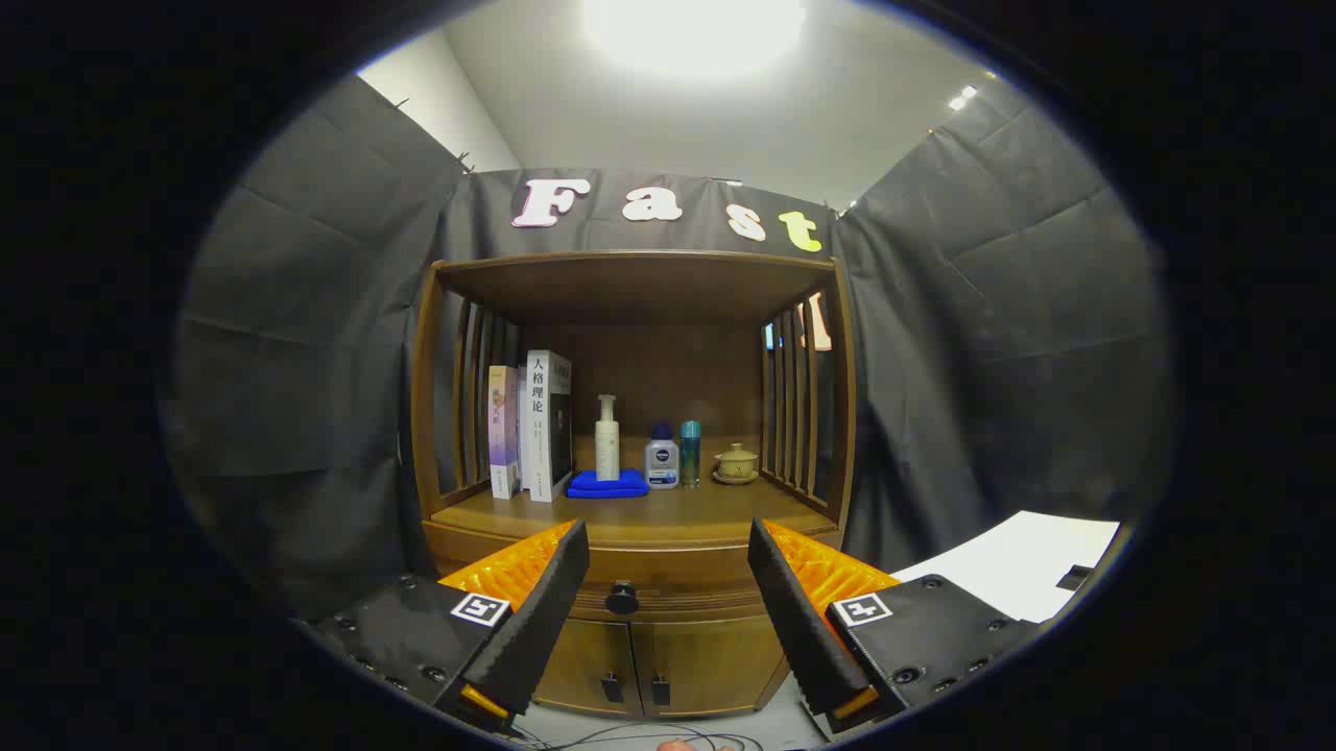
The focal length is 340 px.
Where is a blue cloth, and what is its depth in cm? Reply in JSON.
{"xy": [628, 486], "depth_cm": 54.4}
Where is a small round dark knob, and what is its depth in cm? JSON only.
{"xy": [623, 603], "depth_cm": 29.5}
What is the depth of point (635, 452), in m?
0.706
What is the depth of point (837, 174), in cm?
152.4
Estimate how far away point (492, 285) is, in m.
0.438
